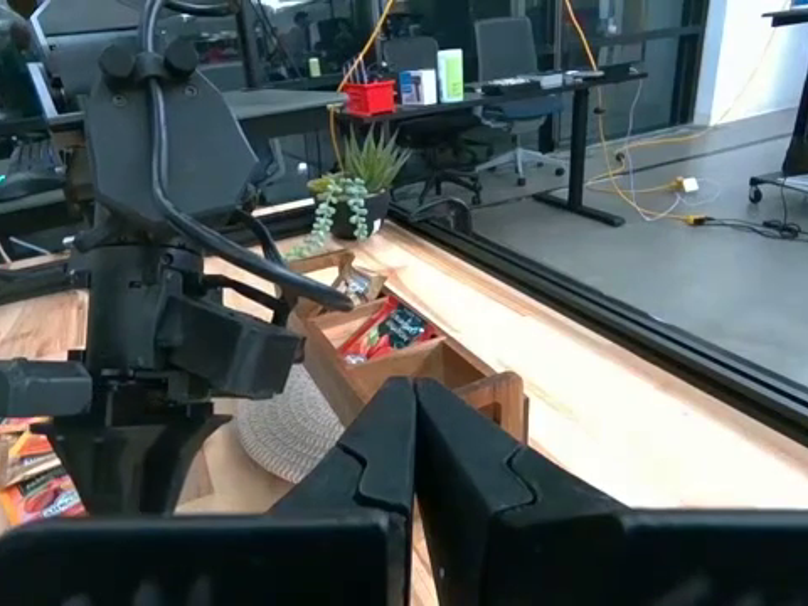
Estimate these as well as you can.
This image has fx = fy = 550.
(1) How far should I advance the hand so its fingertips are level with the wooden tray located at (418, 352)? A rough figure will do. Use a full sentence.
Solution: Along the gripper's pointing direction, the wooden tray located at (418, 352) lies ahead of the fingertips by 0.22 m.
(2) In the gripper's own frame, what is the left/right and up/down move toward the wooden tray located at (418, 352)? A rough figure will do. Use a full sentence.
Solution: To center the wooden tray located at (418, 352) on the tool axis, the gripper moves 0.02 m right and 0.10 m down.
